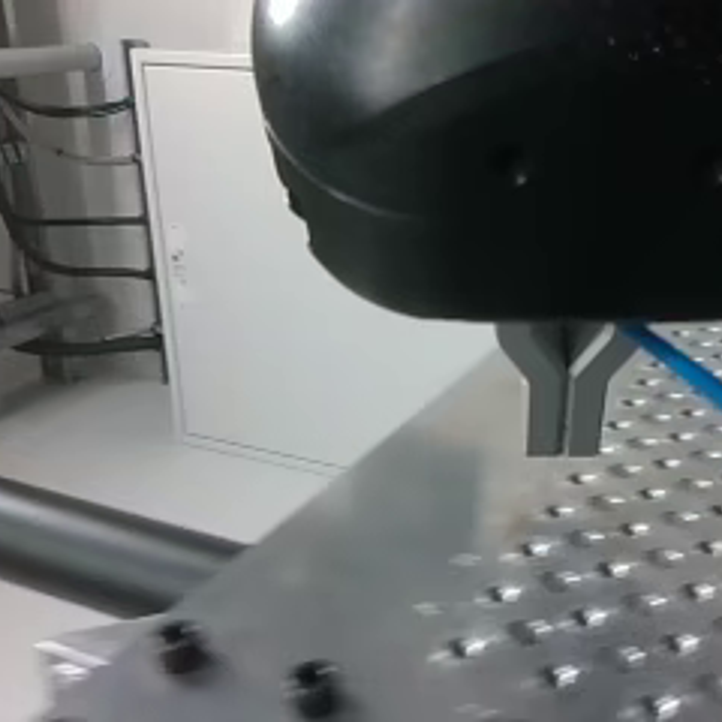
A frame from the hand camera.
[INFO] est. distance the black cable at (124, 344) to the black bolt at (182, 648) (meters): 1.917
